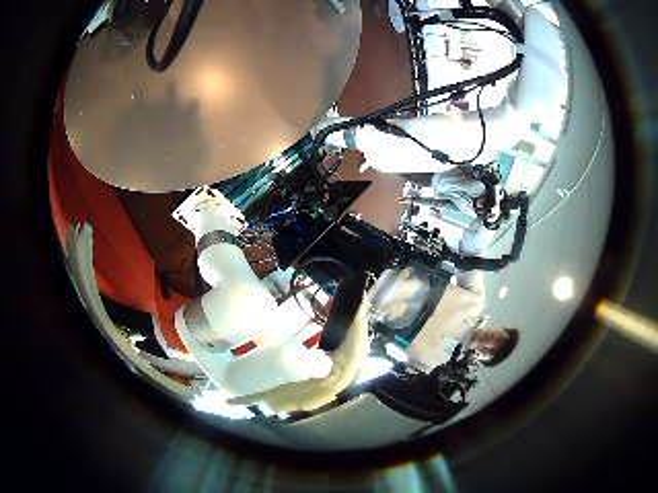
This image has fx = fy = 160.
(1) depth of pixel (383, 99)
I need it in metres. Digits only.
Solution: 1.957
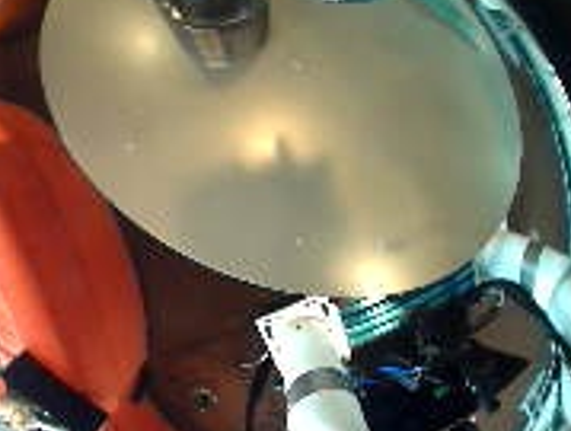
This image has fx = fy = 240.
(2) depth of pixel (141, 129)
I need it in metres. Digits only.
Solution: 0.278
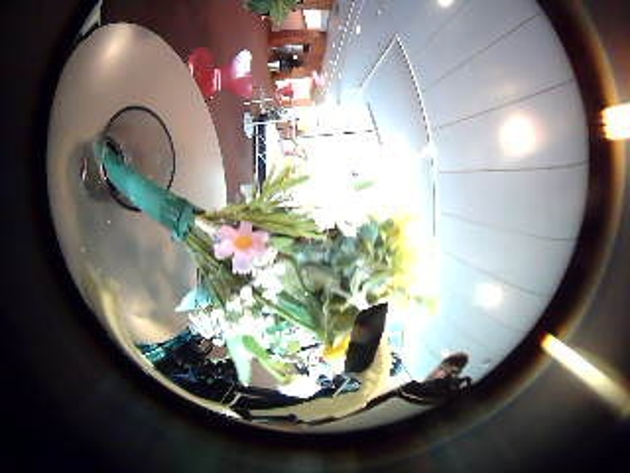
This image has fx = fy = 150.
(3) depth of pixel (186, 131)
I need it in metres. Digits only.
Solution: 0.431
